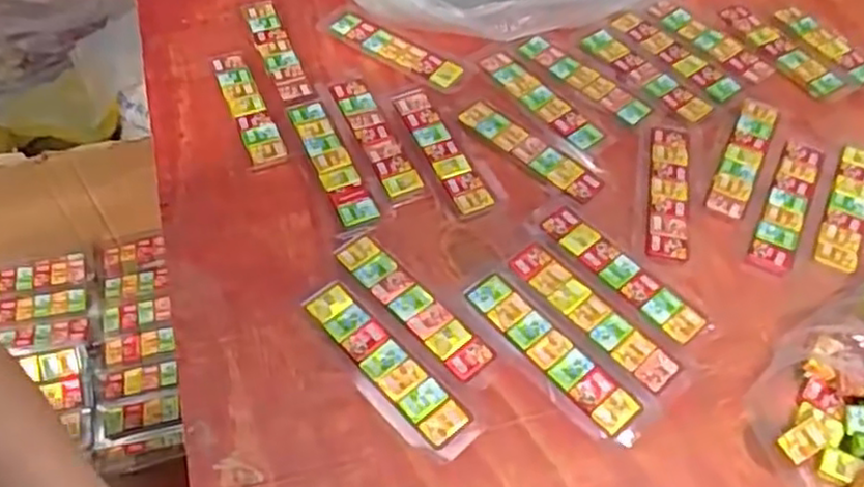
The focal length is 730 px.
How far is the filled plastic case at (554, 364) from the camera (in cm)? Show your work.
Edges: (480, 280), (628, 424)
Physical size: about 12.2 cm
Size in the image = sqrt((628 - 480)^2 + (424 - 280)^2) = 206 px
Distance = focal length * physical size / size in the image = 730 * 12.2 / 206 = 43.2 cm
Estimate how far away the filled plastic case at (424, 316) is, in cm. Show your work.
Edges: (344, 242), (481, 371)
Physical size: about 11.6 cm
Size in the image = sqrt((481 - 344)^2 + (371 - 242)^2) = 188 px
Distance = focal length * physical size / size in the image = 730 * 11.6 / 188 = 45.0 cm
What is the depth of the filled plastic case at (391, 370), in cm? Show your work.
Edges: (309, 296), (462, 450)
Physical size: about 12.6 cm
Size in the image = sqrt((462 - 309)^2 + (450 - 296)^2) = 217 px
Distance = focal length * physical size / size in the image = 730 * 12.6 / 217 = 42.4 cm
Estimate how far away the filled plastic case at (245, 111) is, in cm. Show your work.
Edges: (225, 54), (272, 164)
Physical size: about 9.0 cm
Size in the image = sqrt((272 - 225)^2 + (164 - 54)^2) = 120 px
Distance = focal length * physical size / size in the image = 730 * 9.0 / 120 = 54.8 cm
